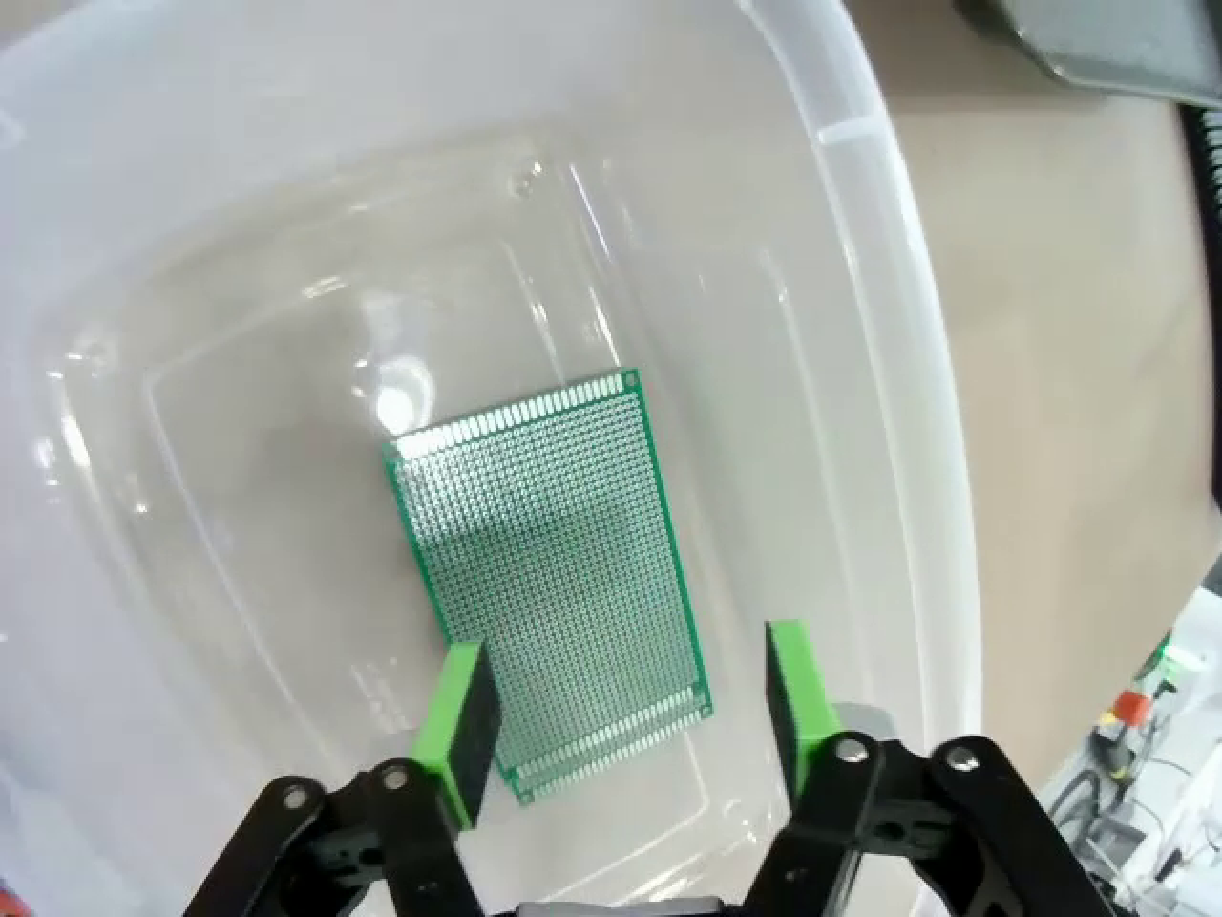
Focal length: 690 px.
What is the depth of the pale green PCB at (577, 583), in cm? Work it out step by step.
True span ≈ 8.3 cm
Opposite edges: (440, 626), (679, 553)
Span in the image = √((679 - 440)² + (626 - 553)²) = 250 px
Distance from the camera = focal length · true span / span in the image = 690 · 8.3 / 250 = 22.9 cm
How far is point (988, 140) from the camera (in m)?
0.27
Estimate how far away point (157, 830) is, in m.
0.18
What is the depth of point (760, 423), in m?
0.24
